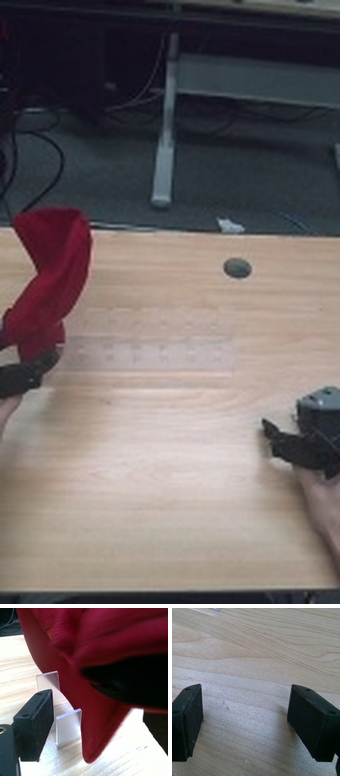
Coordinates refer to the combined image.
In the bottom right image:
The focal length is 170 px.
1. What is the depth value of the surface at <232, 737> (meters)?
Maybe 0.101 meters.
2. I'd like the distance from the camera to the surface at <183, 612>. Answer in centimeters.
It's 15.0 centimeters away.
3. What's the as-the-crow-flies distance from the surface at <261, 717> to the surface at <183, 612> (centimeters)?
Looks like 12.3 centimeters.
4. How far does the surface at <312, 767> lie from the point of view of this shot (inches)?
3.9 inches from the camera.
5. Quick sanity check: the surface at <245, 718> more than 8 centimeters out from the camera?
Yes
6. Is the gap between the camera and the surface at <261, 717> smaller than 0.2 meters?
Yes
